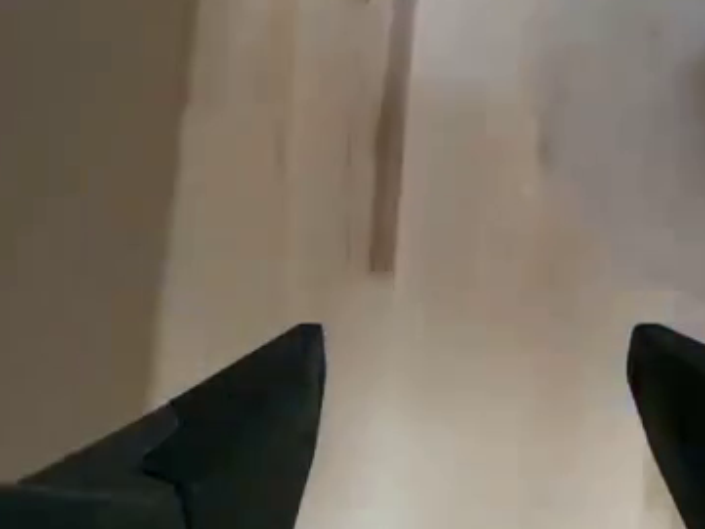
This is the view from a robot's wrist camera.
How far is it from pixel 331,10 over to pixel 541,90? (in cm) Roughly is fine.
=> 8 cm
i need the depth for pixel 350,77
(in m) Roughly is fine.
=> 0.23 m
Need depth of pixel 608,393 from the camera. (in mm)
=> 202 mm
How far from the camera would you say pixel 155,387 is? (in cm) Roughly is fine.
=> 25 cm
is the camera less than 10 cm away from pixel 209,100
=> No
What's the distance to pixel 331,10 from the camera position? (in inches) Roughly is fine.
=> 9 in
